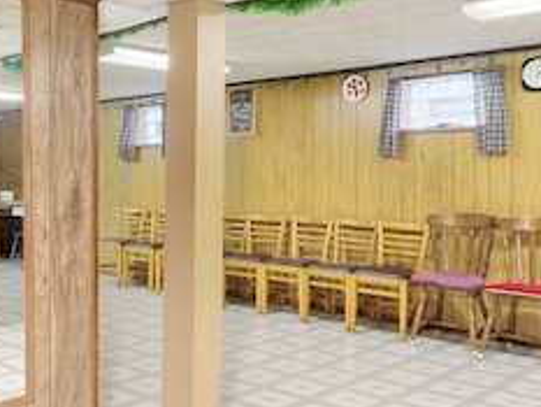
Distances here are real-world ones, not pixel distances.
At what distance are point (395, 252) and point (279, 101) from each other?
191 cm

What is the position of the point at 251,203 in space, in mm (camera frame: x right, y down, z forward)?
(-238, -2, 7303)

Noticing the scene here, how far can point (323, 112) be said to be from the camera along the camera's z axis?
21.9 feet

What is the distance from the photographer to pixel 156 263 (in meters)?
7.23

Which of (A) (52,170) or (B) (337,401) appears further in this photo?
(B) (337,401)

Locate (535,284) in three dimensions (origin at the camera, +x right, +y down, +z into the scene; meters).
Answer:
(1.86, 0.59, 5.40)

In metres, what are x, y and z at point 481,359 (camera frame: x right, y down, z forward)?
(1.45, 1.11, 5.24)

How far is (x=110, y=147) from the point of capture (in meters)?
8.82

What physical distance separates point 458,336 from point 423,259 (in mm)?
658

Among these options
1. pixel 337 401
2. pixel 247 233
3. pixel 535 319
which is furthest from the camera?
pixel 247 233

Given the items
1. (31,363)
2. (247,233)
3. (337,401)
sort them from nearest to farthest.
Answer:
(31,363) → (337,401) → (247,233)

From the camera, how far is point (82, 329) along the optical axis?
8.85ft

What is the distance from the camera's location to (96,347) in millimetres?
2778

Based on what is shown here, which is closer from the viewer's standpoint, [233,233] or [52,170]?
[52,170]

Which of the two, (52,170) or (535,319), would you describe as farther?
(535,319)

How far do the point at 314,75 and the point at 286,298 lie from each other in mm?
2224

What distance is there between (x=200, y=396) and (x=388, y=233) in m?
3.70

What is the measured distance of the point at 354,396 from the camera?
4176 millimetres

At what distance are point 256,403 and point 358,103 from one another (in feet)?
10.9

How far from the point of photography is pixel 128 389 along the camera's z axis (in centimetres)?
414

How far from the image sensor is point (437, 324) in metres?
5.93

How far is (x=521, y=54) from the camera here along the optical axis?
5.63 meters

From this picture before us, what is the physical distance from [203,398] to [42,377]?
67cm
